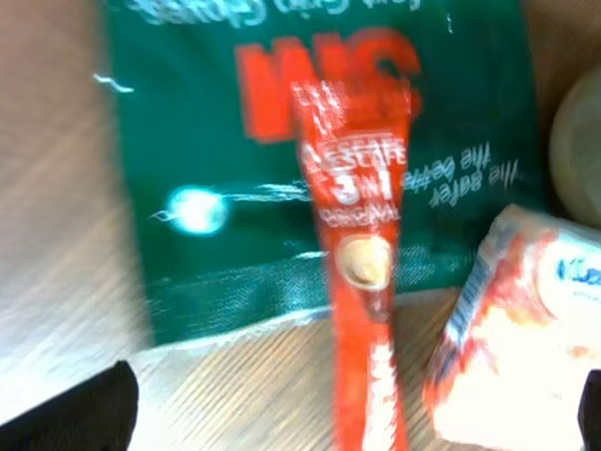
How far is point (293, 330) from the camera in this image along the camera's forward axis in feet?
0.595

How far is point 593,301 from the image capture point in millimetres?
136

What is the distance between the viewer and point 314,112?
0.166 meters

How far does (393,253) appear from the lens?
168mm

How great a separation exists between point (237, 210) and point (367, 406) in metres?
0.088

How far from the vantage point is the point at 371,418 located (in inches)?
6.80

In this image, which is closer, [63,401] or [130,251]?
[63,401]

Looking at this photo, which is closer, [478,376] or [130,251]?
[478,376]

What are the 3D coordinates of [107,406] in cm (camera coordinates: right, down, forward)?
(-3.5, 3.3, 9.0)

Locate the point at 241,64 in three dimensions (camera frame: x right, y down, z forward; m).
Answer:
(-0.020, -0.058, 0.169)

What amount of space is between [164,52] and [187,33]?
0.41 inches

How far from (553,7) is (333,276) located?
0.438 ft

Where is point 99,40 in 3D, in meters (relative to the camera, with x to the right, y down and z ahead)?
(-0.072, -0.067, 0.177)

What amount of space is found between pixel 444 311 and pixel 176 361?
105 mm

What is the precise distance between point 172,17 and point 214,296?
0.101m

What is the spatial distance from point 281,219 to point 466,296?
0.072m

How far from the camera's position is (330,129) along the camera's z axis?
165 millimetres

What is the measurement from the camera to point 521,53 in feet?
0.541

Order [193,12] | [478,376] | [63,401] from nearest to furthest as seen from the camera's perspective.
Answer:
1. [63,401]
2. [478,376]
3. [193,12]

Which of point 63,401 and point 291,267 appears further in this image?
point 291,267

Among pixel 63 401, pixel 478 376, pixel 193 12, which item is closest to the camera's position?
pixel 63 401

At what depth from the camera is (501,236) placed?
148mm

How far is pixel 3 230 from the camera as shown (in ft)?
0.603
